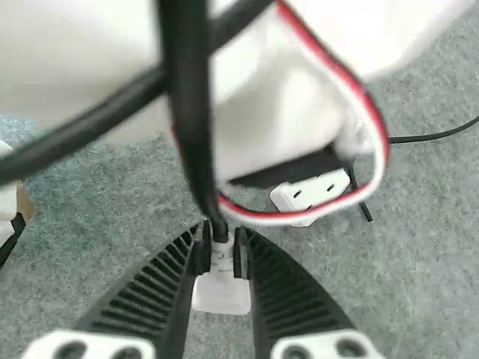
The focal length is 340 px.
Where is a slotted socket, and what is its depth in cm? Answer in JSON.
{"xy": [310, 194], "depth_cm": 21.7}
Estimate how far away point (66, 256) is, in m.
0.204
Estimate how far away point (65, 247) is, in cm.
20.4
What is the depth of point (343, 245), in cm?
23.7
